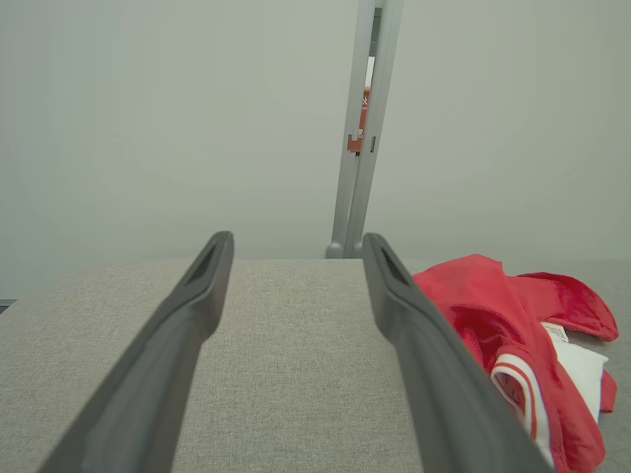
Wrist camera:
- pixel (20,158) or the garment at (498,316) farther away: pixel (20,158)
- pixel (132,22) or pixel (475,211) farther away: pixel (475,211)
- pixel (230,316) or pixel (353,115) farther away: pixel (353,115)
